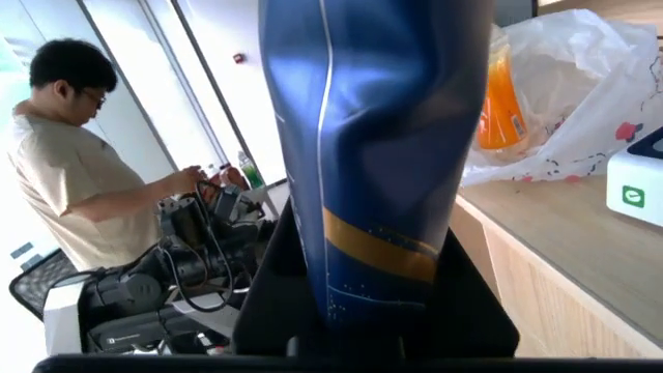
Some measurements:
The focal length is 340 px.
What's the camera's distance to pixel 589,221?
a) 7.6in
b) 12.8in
b) 12.8in
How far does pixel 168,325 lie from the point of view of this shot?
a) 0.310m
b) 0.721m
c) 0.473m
c) 0.473m
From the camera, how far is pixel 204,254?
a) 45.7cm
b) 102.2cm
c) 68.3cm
a) 45.7cm
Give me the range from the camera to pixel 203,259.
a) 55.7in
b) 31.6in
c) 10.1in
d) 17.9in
d) 17.9in
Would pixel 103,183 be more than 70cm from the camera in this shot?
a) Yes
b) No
a) Yes
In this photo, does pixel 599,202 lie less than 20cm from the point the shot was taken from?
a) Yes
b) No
b) No
